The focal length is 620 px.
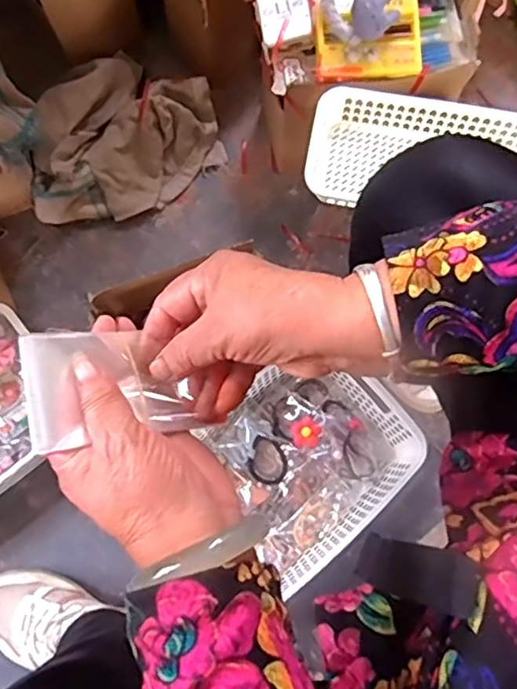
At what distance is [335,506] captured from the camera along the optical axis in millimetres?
748

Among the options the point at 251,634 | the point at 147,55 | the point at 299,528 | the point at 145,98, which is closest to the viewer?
the point at 251,634

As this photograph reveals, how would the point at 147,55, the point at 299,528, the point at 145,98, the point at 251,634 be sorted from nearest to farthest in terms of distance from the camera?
the point at 251,634
the point at 299,528
the point at 145,98
the point at 147,55

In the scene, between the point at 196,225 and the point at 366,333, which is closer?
the point at 366,333

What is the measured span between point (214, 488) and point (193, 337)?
0.078m

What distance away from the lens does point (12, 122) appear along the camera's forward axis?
0.708 metres

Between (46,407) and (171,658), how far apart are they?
0.440 feet

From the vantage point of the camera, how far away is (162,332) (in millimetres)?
353

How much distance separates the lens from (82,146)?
827mm

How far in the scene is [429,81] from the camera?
66.4 cm

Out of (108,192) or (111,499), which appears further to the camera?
(108,192)

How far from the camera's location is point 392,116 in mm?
665

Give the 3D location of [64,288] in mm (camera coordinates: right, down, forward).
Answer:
(-269, -79, 847)

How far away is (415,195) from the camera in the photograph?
0.388m

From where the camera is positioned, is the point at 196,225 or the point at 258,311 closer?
the point at 258,311

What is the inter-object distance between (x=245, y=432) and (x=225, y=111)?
1.578 ft

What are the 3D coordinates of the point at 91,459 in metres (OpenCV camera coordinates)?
(-0.082, 0.056, 0.309)

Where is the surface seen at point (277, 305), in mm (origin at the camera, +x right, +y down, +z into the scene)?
(9, -20, 307)

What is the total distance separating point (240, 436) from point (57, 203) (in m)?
0.423

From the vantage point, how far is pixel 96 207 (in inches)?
33.76

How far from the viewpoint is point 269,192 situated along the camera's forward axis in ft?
2.940

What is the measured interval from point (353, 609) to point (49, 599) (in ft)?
1.317

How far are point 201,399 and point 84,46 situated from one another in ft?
2.373
